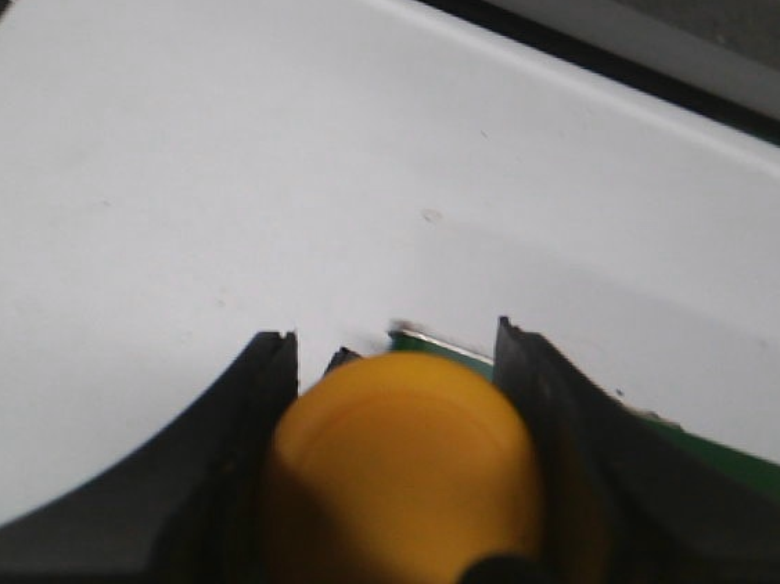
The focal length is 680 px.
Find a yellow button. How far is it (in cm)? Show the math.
Position in the image: (402, 473)
Endpoints: (266, 468), (538, 468)
Apparent size = 538 - 266 = 272 px
Actual size ~ 3.9 cm
Depth = focal length * actual size / apparent size = 680 * 3.9 / 272 = 9.8 cm
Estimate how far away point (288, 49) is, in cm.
34.8
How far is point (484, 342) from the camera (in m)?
0.32
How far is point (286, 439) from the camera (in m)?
0.10
